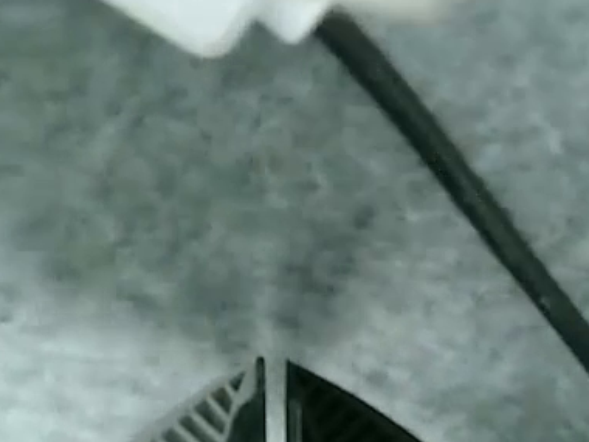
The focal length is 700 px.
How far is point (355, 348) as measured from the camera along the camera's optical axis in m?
0.111

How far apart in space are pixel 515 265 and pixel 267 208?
0.039 meters

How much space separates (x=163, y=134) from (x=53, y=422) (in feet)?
0.173

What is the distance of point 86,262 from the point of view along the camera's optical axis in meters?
0.103

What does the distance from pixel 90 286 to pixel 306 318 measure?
0.032 metres

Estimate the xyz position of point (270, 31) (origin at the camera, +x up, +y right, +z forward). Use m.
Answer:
(0.023, -0.003, 0.090)

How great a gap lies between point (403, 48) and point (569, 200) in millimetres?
34

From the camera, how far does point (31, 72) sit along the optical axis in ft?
0.297

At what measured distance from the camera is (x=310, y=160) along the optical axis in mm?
98

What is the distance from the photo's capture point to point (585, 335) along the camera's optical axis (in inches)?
4.36

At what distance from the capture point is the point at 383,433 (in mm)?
100

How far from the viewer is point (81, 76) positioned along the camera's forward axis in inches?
3.59

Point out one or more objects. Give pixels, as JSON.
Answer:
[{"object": "black cord", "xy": [523, 278]}]

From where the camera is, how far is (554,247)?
4.17 inches

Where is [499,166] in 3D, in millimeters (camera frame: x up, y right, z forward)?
(8, 29, 100)
